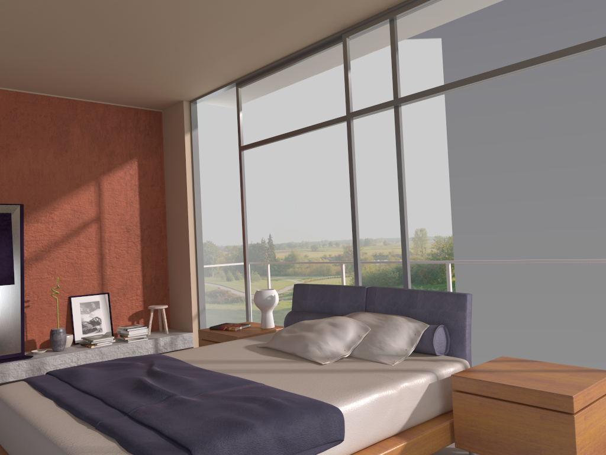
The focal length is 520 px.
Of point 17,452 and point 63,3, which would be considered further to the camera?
point 63,3

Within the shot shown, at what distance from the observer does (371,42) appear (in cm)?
494

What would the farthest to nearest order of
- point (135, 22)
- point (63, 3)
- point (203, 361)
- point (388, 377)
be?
point (135, 22) > point (63, 3) > point (203, 361) > point (388, 377)

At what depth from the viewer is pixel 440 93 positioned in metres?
3.94

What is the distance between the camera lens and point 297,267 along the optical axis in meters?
23.4

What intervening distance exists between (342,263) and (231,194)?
1817cm

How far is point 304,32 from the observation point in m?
4.62

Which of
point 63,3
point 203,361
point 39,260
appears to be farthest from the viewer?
point 39,260

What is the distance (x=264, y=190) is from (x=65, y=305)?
17.7m

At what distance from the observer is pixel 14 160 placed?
19.0ft

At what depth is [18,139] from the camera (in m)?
5.82

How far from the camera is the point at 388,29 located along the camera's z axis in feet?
15.3

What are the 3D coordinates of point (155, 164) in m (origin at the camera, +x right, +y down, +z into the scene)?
(-1.94, -0.83, 6.89)

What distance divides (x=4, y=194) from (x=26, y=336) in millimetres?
1572

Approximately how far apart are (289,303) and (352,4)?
20.0m

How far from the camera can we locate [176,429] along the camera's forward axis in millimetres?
2070

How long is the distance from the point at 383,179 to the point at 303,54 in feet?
62.3

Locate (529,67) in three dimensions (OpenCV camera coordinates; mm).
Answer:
(1472, -1039, 3405)

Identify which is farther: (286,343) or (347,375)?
(286,343)

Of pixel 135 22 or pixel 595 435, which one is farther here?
pixel 135 22

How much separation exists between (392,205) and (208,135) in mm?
8870

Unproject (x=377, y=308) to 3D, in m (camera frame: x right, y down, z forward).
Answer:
(0.54, 0.59, 3.81)

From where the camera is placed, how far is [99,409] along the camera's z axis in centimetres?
243
